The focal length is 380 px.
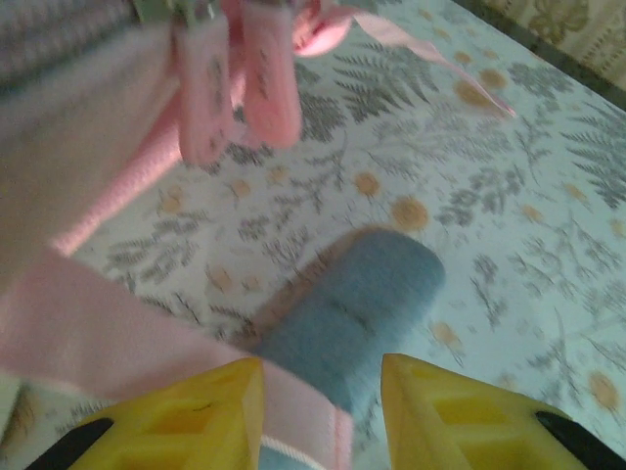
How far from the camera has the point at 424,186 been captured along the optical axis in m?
0.297

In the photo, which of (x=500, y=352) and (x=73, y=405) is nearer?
(x=73, y=405)

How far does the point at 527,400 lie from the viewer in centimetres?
6.7

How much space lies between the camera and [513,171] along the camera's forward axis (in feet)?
1.063

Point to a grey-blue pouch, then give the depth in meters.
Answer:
(357, 305), 0.198 meters

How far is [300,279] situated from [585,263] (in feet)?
0.716

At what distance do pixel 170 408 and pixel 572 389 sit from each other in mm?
252

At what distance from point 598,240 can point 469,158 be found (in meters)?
0.119

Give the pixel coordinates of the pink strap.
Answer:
(118,338)

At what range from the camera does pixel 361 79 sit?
35.1cm

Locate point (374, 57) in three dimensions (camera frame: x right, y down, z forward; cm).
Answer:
(5.7, -17.5, 37.3)

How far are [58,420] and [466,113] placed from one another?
37.4 centimetres

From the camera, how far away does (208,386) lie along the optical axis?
7.6cm

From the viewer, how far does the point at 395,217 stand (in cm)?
27.6

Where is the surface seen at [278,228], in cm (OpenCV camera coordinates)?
(-2.5, -0.5, 25.4)

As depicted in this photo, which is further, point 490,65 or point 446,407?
point 490,65

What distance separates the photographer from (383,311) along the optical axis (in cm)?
19.7

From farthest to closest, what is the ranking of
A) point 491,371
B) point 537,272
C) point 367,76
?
point 367,76 > point 537,272 > point 491,371

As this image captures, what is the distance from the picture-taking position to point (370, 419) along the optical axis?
0.659 ft
